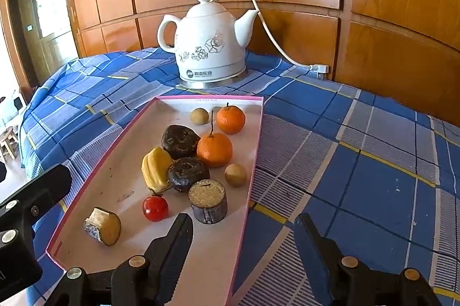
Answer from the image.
### Turn the image a quarter turn counterclockwise. Which of the white electric kettle or the dark round fruit at (185, 172) would then be further left?
The white electric kettle.

### Which of the cherry tomato at (155, 206) or the white electric kettle survives longer if the picture is cropped downward from its top?
The cherry tomato.

### Was the camera aimed too far left to have the cherry tomato at (155, 206) centred?
No.

